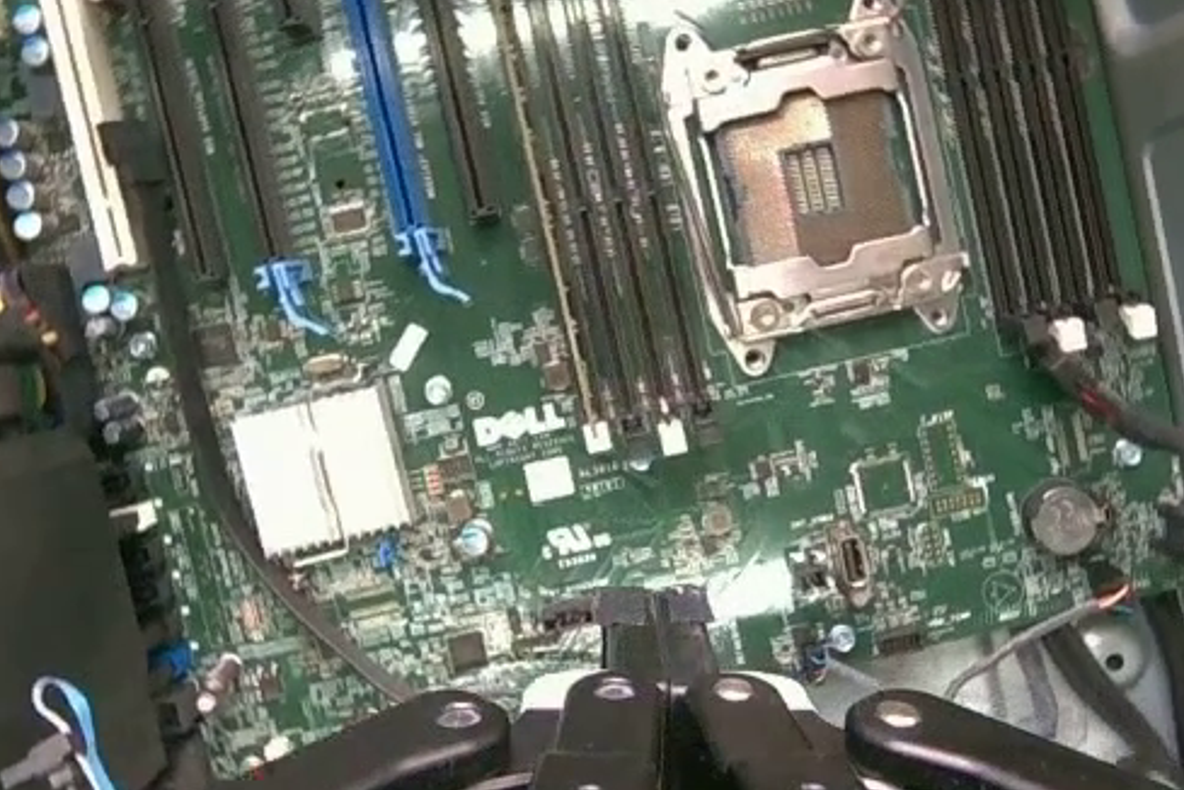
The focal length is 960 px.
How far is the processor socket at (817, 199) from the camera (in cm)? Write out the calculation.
True size ≈ 8.4 cm
Edges: (780, 37), (846, 320)
Size in pixels = sqrt((846 - 780)^2 + (320 - 37)^2) = 291 px
Distance = focal length * true size / size in pixels = 960 * 8.4 / 291 = 27.7 cm
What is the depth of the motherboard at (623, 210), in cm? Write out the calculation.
True size ≈ 30.7 cm
Edges: (88, 317), (1109, 115)
Size in pixels = sqrt((1109 - 88)^2 + (317 - 115)^2) = 1041 px
Distance = focal length * true size / size in pixels = 960 * 30.7 / 1041 = 28.3 cm
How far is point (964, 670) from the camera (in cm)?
29.0
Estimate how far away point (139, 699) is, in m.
0.254
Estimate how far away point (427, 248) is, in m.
0.266
